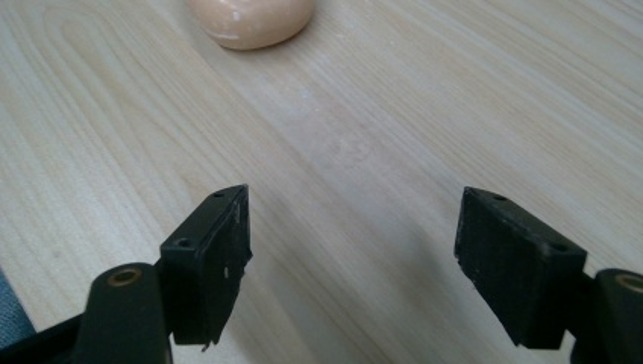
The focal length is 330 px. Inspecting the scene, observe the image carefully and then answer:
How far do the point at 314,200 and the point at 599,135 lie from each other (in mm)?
120

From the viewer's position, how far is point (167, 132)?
135mm

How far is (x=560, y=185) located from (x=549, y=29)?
0.251ft

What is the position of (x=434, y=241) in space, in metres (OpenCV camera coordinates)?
(0.042, 0.022, 0.121)

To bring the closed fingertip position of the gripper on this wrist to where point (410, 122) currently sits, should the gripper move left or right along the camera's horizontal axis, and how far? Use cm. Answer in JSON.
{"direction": "right", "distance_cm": 2.8}

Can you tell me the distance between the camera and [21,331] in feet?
0.372

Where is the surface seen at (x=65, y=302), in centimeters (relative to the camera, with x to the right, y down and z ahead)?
(-8.9, 4.2, 11.4)

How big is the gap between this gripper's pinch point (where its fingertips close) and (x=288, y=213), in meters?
0.025

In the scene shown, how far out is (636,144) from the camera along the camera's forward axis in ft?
0.438

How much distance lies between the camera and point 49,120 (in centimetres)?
13.7

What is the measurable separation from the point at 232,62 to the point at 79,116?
2.68 inches

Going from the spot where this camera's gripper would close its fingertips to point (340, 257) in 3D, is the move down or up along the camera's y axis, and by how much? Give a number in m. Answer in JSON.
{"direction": "down", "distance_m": 0.021}

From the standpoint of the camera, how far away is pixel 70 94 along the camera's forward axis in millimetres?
141

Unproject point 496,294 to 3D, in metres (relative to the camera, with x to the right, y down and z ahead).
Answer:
(0.041, 0.027, 0.077)

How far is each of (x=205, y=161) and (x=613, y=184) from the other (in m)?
0.161

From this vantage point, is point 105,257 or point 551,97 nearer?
point 105,257

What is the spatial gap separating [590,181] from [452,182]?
5.5 cm

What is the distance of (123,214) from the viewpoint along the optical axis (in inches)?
4.89

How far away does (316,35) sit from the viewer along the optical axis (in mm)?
150

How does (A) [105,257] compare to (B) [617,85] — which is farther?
(B) [617,85]

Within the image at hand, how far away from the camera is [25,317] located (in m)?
0.115

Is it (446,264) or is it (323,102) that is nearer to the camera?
(446,264)

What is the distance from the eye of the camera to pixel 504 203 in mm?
80

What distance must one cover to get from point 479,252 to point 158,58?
0.491ft

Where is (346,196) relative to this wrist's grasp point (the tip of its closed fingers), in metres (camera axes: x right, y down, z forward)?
(0.001, -0.001, 0.014)
